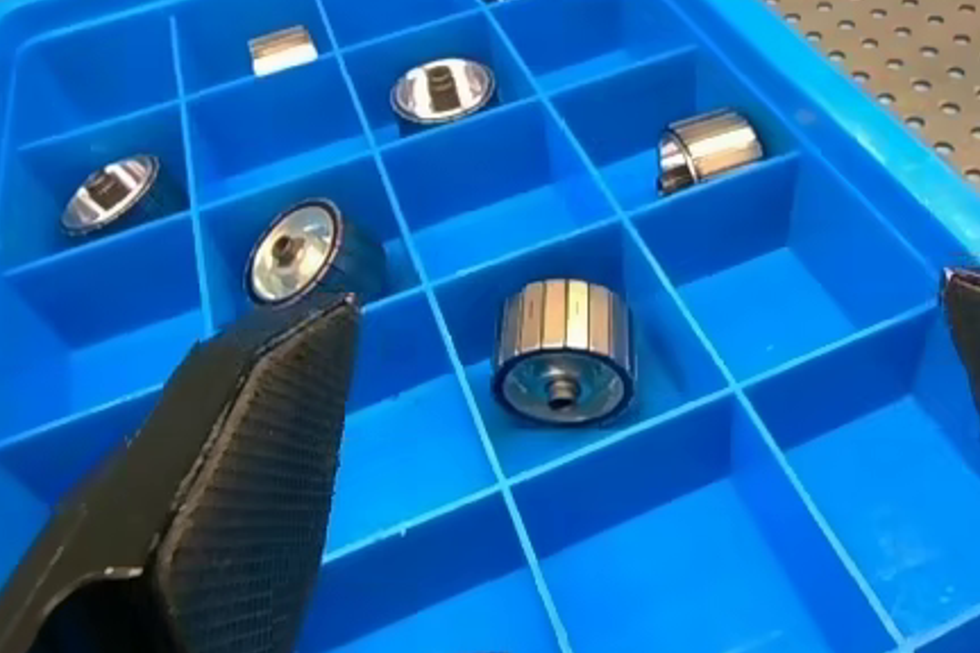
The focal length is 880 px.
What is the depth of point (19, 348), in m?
0.22
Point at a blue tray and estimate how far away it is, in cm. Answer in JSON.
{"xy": [786, 540], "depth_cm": 17.6}
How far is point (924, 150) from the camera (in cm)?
19.5
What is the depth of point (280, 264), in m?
0.23
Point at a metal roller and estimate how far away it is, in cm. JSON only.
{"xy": [565, 370], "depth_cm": 19.7}
